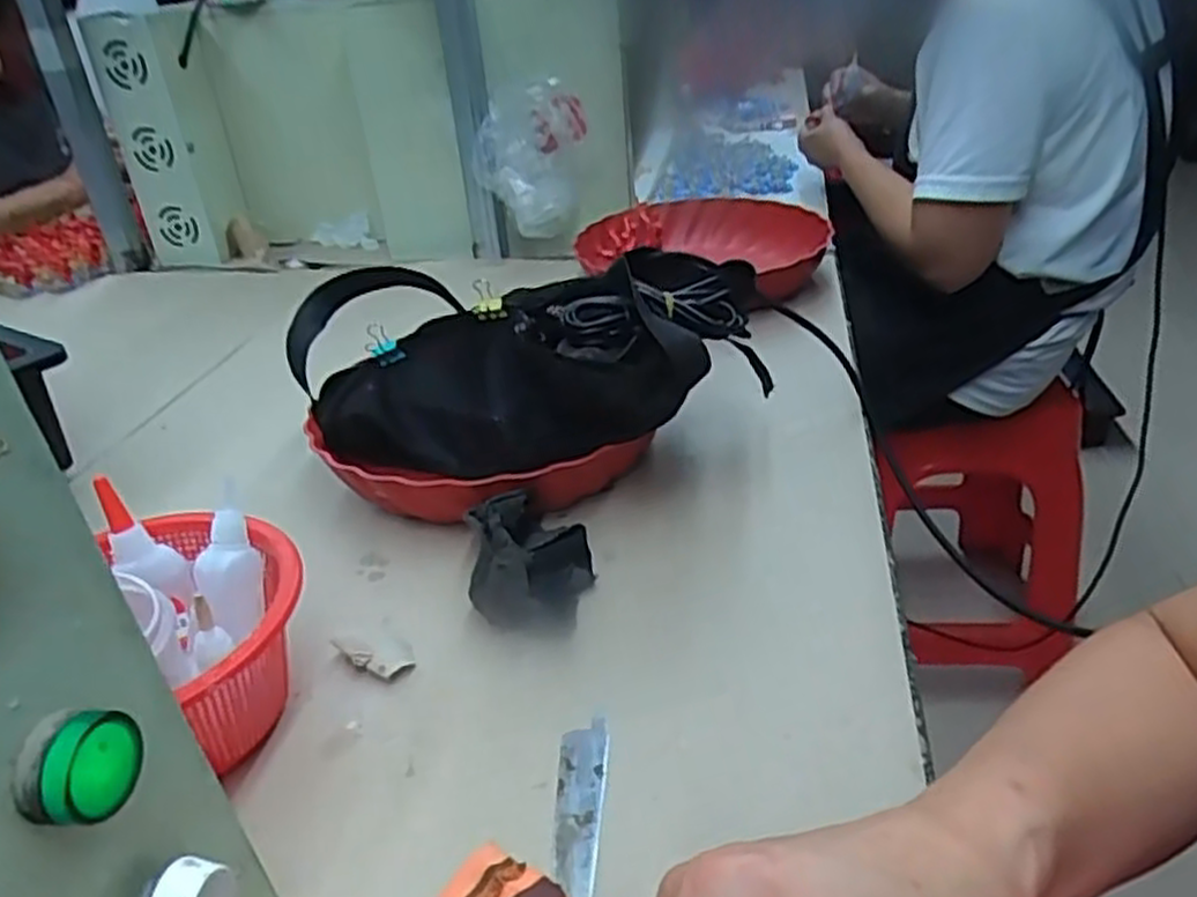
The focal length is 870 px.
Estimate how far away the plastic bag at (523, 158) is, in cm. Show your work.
Edge pixels: (536, 79), (536, 239)
True span ≈ 17.1 cm
Span in pixels = 239 - 79 = 160 px
Distance = focal length * true span / span in pixels = 870 * 17.1 / 160 = 93.0 cm
